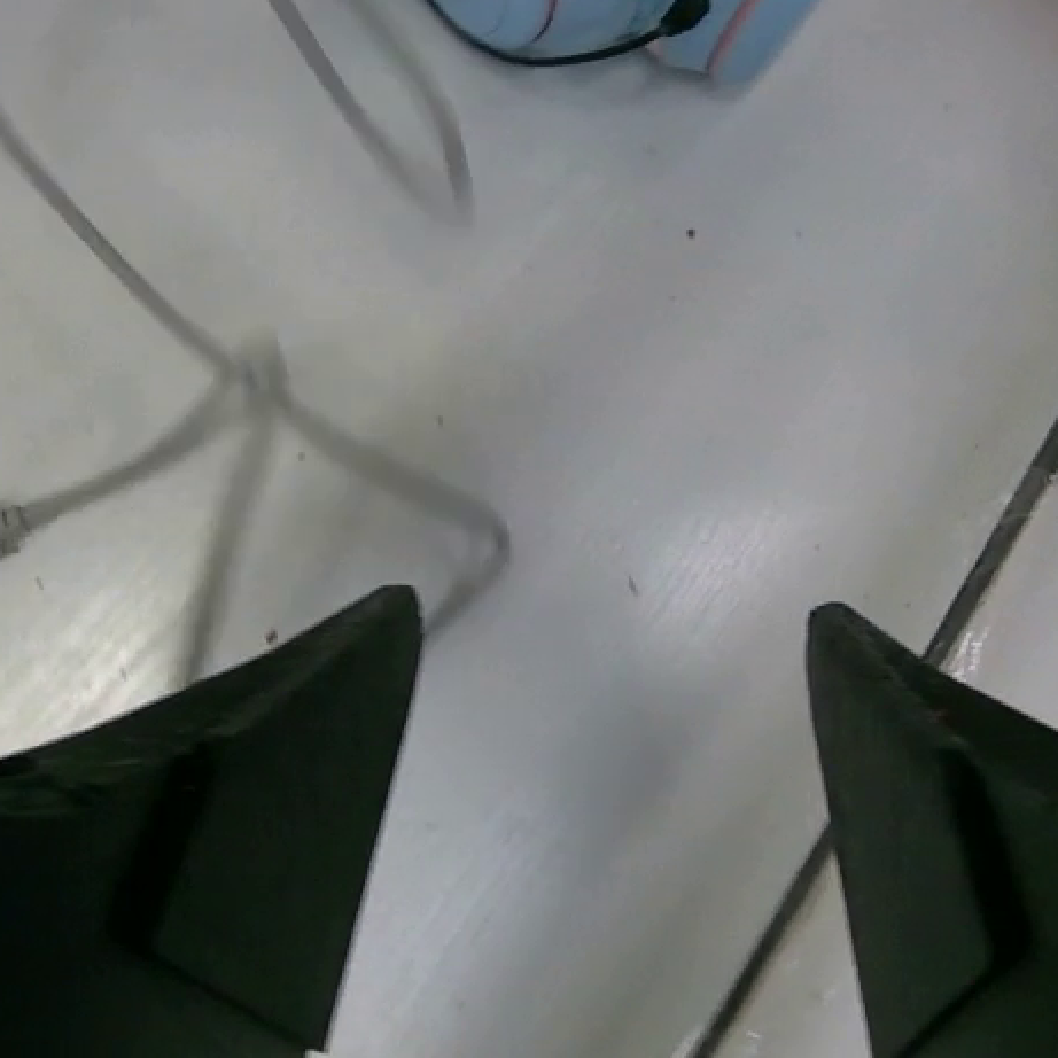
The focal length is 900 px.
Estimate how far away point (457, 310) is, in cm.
28.0
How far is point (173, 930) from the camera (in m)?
0.073
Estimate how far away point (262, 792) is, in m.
0.090
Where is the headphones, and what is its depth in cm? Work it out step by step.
Position in the image: (714, 14)
Edges: (444, 19), (802, 19)
Apparent size = 802 - 444 = 358 px
Physical size ≈ 11.0 cm
Depth = focal length * physical size / apparent size = 900 * 11.0 / 358 = 27.7 cm
